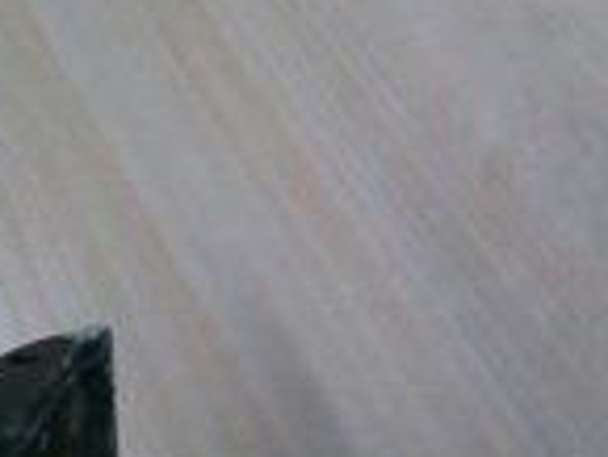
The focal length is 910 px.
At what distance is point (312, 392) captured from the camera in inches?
5.70

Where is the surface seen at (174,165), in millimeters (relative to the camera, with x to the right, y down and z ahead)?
(-23, -11, 166)

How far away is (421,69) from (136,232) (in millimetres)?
59

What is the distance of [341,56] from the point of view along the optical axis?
0.562 feet

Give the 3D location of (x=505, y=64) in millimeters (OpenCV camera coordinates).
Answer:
(37, -29, 166)

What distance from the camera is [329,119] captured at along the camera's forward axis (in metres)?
0.17

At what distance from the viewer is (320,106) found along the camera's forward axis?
0.17 metres

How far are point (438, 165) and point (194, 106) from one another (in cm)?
4.6

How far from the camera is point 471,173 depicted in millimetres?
157

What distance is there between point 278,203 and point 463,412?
0.159ft

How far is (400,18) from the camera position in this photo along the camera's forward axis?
17.3 centimetres

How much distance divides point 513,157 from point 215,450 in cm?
7.1

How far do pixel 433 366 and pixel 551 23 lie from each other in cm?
6.9

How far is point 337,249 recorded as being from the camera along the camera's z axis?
0.508 ft

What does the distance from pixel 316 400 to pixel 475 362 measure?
2.6 cm

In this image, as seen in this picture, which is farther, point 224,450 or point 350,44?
point 350,44

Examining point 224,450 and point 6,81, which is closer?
point 224,450

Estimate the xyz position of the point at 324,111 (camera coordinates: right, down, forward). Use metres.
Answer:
(0.004, -0.021, 0.167)

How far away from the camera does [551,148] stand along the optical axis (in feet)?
0.52

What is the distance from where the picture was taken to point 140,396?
148 mm

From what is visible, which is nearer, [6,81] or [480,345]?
[480,345]
